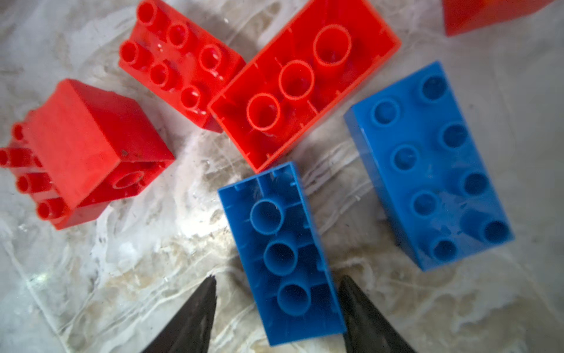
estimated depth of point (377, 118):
7.3 centimeters
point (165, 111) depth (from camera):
10.6 centimeters
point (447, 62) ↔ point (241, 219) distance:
10.7 centimeters
